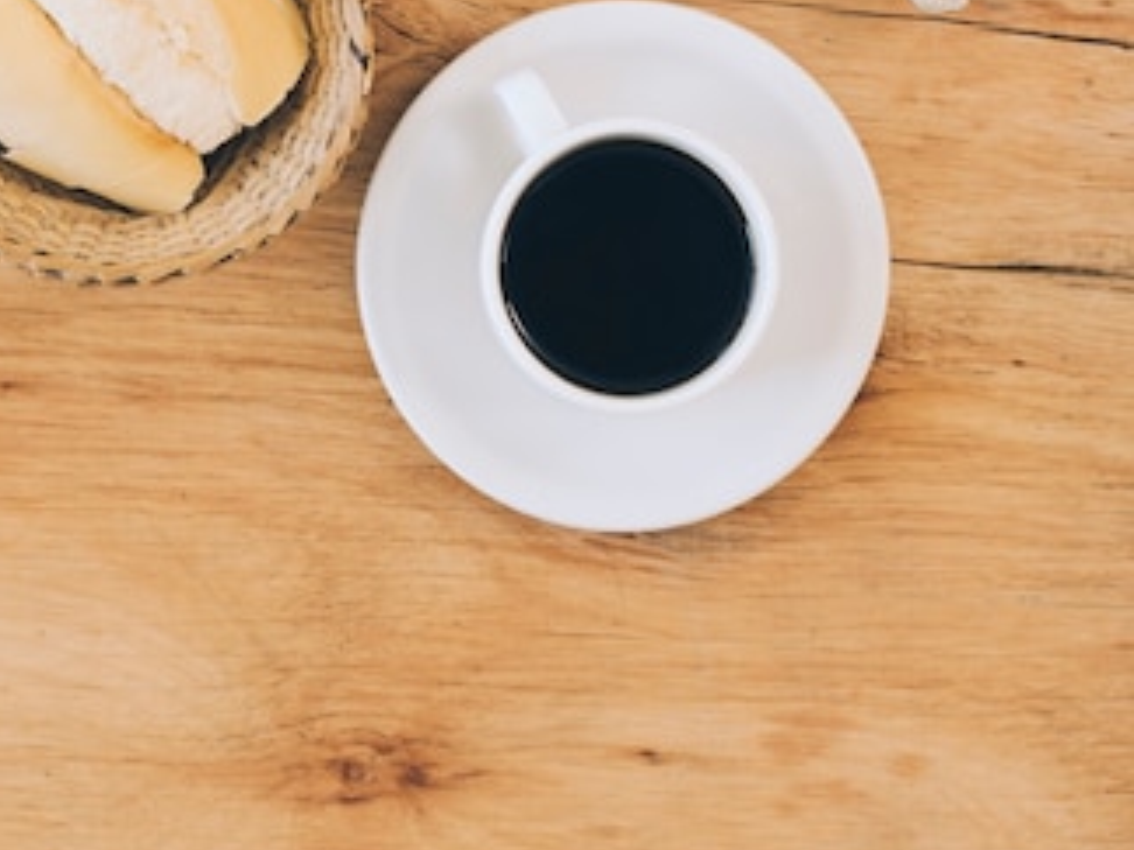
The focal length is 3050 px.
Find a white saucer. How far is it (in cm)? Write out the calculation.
Location: (540, 421)
Edge pixels: (400, 407), (848, 127)
Size in the image = sqrt((848 - 400)^2 + (407 - 127)^2) = 528 px
True size ≈ 15.4 cm
Distance = focal length * true size / size in the image = 3050 * 15.4 / 528 = 89.0 cm
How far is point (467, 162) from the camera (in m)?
0.889
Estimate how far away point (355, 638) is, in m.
0.908
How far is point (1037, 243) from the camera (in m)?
0.912
